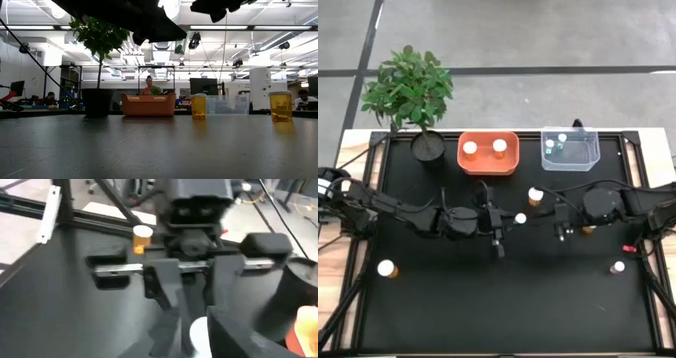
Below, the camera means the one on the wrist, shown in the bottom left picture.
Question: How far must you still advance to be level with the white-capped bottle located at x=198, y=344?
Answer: 0.021 m

